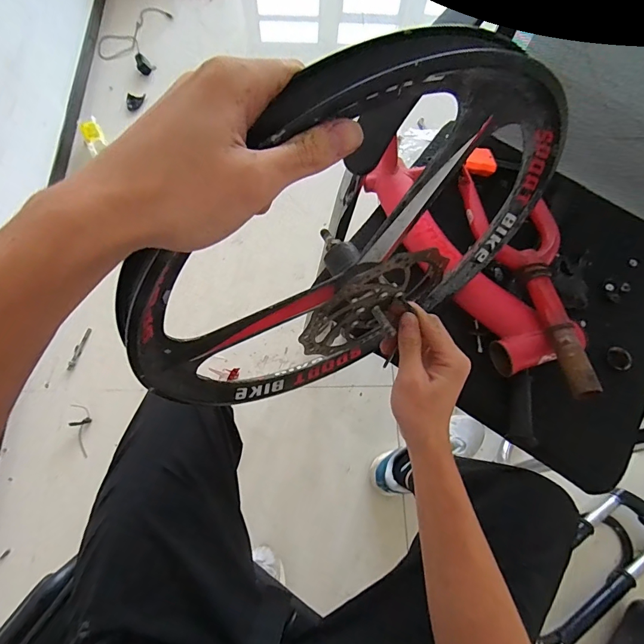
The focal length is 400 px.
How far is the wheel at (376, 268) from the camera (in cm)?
36.6
